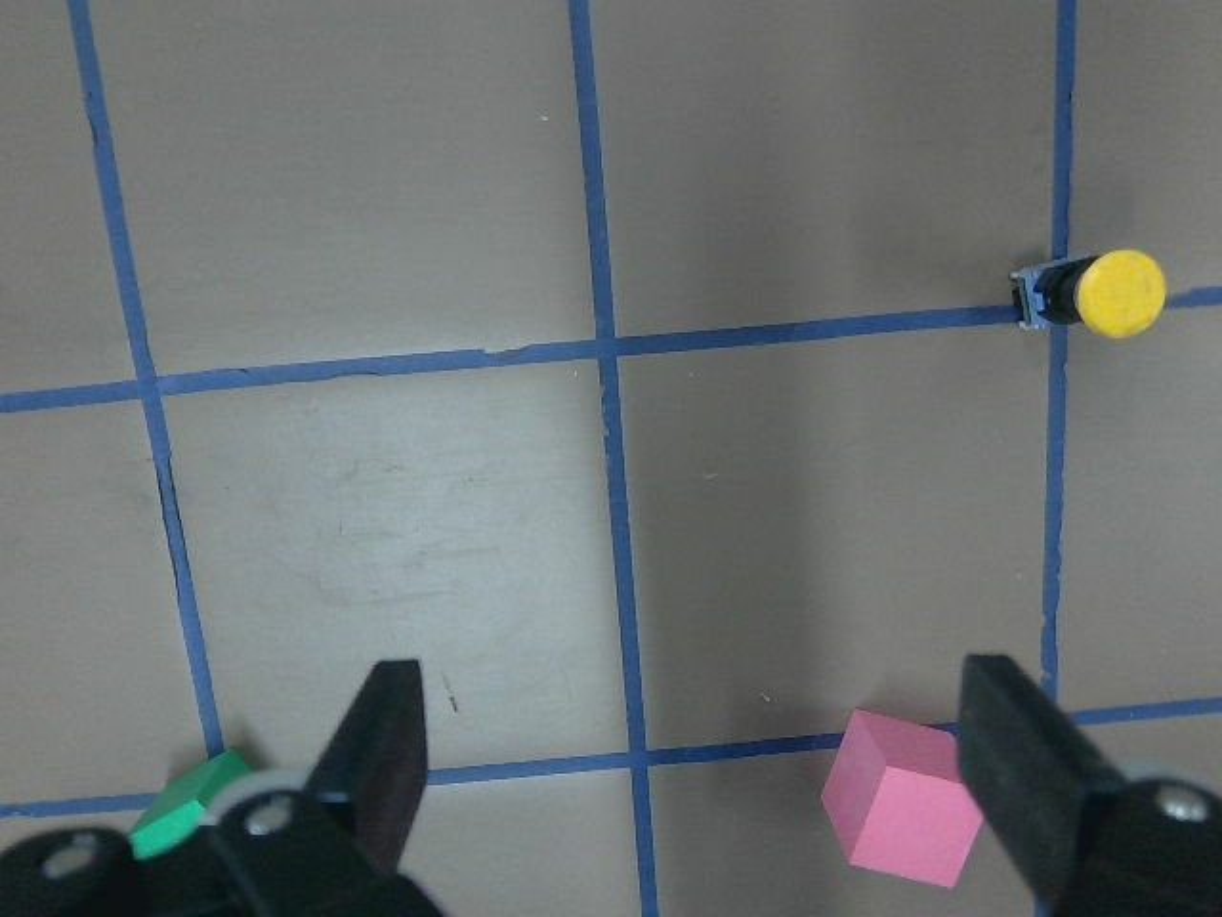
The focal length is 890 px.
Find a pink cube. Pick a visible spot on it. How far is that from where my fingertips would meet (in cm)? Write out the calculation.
Where the fingertips would meet: at (690, 672), depth ≈ 15.9 cm
Pink cube: at (898, 801), depth ≈ 46.1 cm
Ahead = object depth - fingertip depth = 46.1 - 15.9 = 30.2 cm
Right of the fingertips ≈ 12.9 cm
Down from the fingertips ≈ 14.0 cm
Distance = √(ahead² + right² + down²) = √(30.2² + 12.9² + 14.0²) = 35.7 cm
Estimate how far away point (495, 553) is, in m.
0.491
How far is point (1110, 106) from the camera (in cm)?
45.1
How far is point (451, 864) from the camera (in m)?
0.529
